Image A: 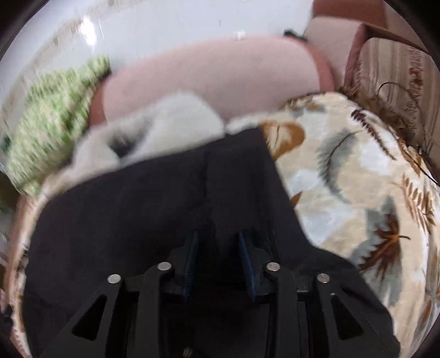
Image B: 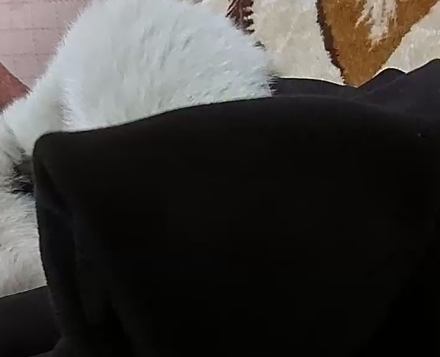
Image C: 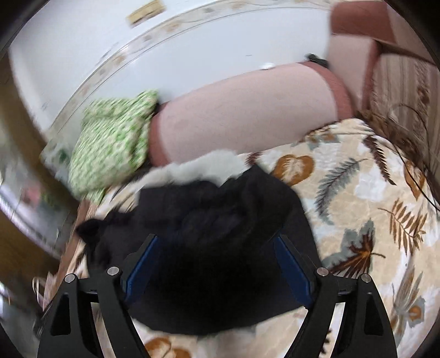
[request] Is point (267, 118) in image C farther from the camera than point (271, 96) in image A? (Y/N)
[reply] Y
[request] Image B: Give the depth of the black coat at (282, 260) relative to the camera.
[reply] approximately 6.7 centimetres
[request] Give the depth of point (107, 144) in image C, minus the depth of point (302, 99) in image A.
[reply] 11.5 centimetres
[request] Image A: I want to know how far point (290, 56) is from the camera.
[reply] approximately 34.4 centimetres
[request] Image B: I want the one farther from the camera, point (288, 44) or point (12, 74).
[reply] point (12, 74)
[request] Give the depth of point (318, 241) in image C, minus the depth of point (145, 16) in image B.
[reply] 6.3 centimetres
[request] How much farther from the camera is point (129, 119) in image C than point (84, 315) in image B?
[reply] 46.7 centimetres
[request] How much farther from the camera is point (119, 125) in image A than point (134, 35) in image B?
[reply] 11.1 centimetres
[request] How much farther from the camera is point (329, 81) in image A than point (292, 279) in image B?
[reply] 31.6 centimetres
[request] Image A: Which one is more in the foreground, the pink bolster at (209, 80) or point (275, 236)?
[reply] point (275, 236)
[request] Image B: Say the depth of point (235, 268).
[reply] approximately 6.6 centimetres
